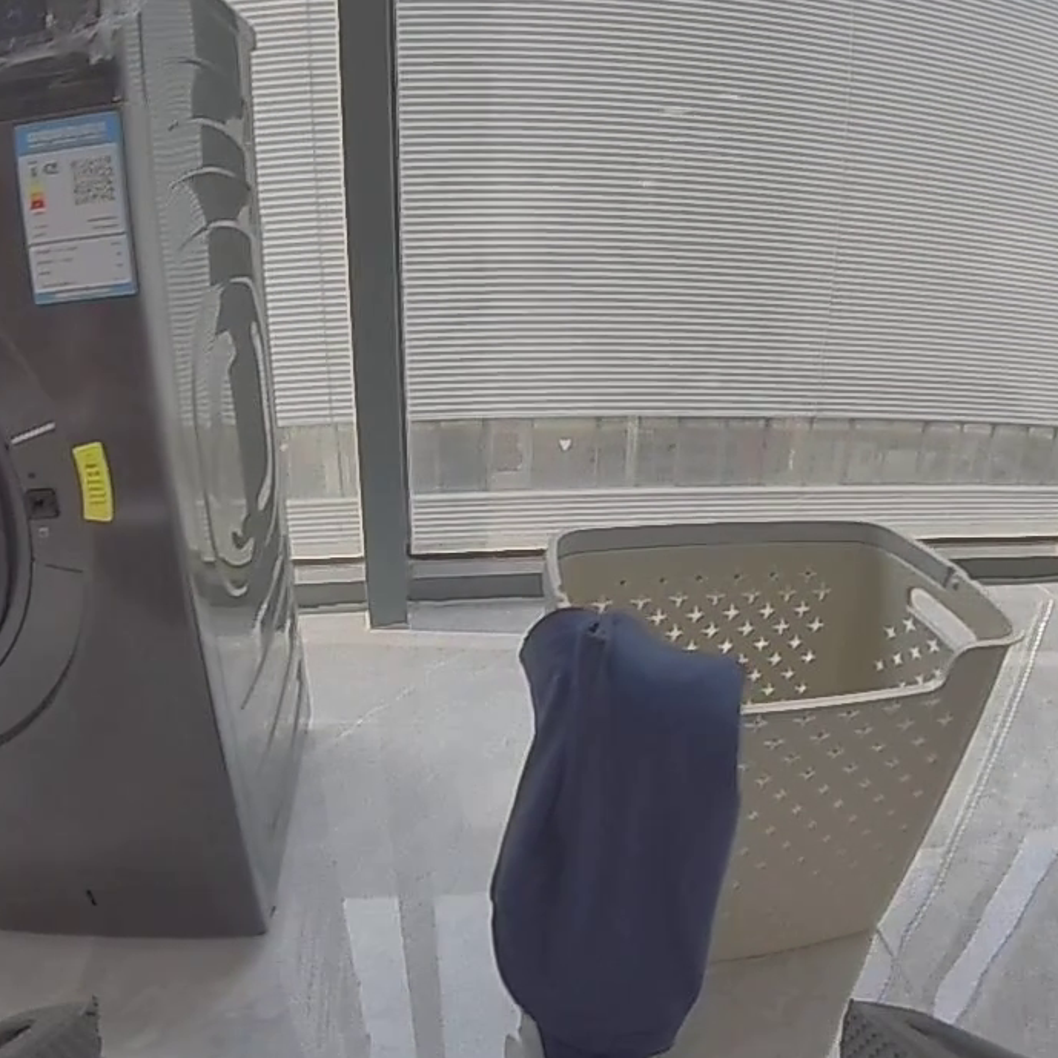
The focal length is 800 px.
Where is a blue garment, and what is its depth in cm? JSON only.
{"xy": [618, 845], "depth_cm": 52.9}
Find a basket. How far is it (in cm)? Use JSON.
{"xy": [872, 656], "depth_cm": 77.5}
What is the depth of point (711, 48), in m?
1.032
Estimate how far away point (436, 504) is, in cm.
138.1
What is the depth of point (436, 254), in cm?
116.9
